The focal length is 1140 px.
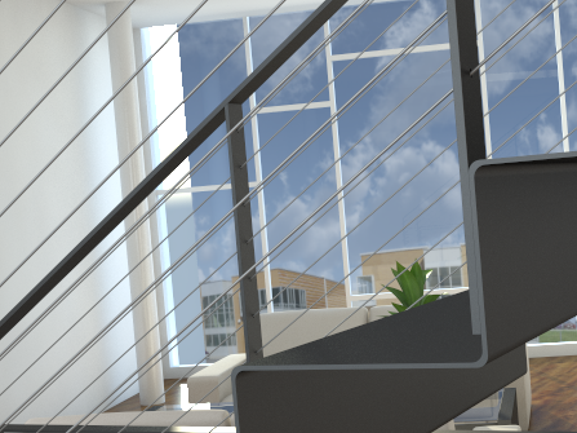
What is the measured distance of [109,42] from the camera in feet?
22.6

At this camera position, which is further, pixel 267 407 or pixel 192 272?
pixel 192 272

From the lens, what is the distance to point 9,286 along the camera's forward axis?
5.74m

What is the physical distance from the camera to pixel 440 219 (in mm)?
7546

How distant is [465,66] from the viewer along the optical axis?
3.10 feet

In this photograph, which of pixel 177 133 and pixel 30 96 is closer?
pixel 30 96

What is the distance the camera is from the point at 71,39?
679 centimetres

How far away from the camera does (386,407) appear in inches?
53.0

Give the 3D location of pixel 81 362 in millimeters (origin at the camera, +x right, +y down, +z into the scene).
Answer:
(-1170, 829, 6544)

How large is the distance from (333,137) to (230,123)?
18.5 feet

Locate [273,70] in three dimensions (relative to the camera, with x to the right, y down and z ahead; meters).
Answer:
(-0.03, -0.26, 2.04)

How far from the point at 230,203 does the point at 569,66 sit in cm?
243

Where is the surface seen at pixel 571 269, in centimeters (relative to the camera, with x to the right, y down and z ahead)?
(30, 6, 119)

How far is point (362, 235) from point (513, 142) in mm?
1172

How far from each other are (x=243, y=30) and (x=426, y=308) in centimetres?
653

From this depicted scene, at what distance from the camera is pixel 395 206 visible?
760cm

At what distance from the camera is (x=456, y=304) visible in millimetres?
1425

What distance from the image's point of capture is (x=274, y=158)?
776 centimetres

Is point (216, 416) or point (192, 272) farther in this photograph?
point (192, 272)

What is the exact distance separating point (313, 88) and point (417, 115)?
73 cm

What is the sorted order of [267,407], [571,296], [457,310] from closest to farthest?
[267,407], [571,296], [457,310]

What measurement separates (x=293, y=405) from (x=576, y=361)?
624 centimetres

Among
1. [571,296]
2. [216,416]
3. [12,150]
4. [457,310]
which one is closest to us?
[571,296]
